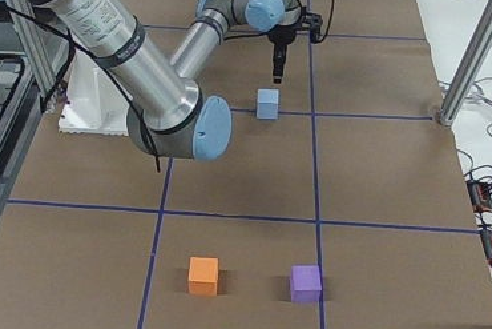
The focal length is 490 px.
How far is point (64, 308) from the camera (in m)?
1.094
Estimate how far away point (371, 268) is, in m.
1.157
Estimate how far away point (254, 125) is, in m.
1.429
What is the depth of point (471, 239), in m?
1.203
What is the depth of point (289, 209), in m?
1.255
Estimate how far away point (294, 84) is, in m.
1.537
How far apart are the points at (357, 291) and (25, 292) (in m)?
0.755
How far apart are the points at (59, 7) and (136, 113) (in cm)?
30.3
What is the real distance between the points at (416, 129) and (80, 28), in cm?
104.8
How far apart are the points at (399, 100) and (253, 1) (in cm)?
64.4
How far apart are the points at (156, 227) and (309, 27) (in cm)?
63.1
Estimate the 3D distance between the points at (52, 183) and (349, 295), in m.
0.809
